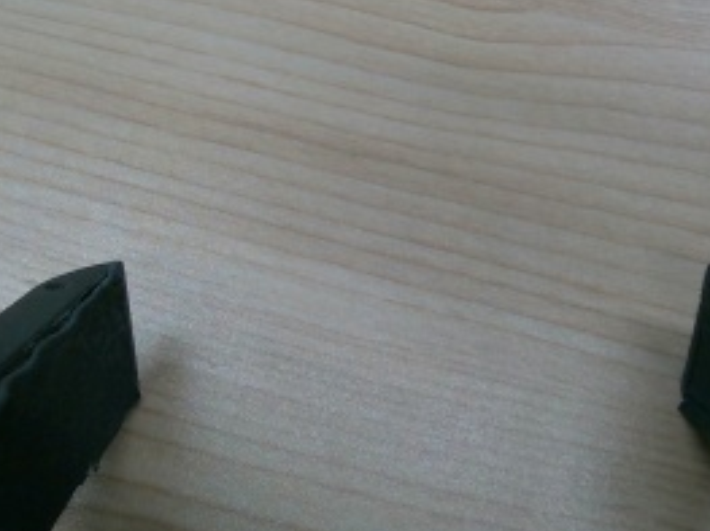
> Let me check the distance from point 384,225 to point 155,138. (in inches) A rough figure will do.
2
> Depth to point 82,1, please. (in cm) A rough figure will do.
14
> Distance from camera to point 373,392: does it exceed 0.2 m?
No.
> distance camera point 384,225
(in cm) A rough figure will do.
11
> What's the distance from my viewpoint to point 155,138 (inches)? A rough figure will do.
5
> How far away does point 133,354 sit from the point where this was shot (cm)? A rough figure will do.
9
